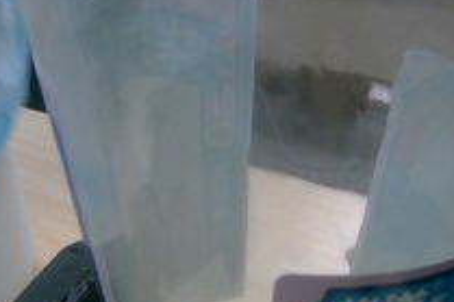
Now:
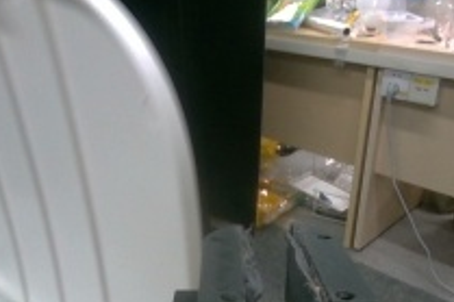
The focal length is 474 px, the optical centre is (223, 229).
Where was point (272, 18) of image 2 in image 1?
out of view
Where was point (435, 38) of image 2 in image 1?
out of view
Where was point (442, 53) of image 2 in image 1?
out of view
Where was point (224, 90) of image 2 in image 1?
out of view
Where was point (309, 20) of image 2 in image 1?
out of view
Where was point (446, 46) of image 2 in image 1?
out of view
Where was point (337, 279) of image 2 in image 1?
on the gripper
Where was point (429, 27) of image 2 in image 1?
out of view
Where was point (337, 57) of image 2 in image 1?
out of view
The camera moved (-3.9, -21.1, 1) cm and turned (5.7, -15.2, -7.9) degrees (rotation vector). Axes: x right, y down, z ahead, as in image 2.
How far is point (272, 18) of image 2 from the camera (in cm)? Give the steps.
Match in image 1: out of view, so can't triangulate
Depth ≈ 165.1 cm
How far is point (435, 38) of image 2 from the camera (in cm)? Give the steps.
Match in image 1: out of view, so can't triangulate
Depth ≈ 135.9 cm
